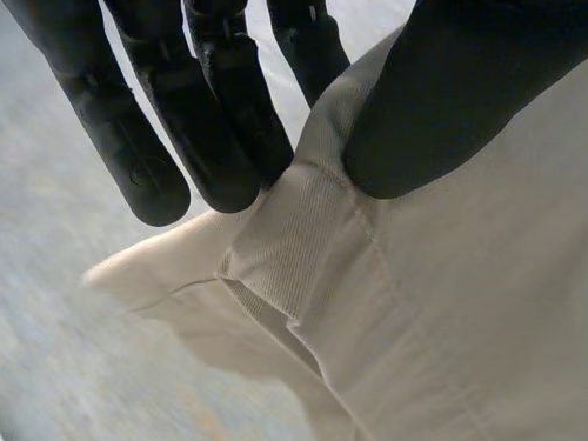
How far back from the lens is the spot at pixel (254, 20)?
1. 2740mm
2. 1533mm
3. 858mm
3. 858mm
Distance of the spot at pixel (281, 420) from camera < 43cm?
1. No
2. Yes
1. No
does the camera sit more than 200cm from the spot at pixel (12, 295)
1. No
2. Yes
1. No
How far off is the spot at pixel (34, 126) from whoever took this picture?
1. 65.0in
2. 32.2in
2. 32.2in
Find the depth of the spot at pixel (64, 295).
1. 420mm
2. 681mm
2. 681mm
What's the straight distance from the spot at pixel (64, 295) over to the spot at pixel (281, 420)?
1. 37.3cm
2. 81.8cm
1. 37.3cm
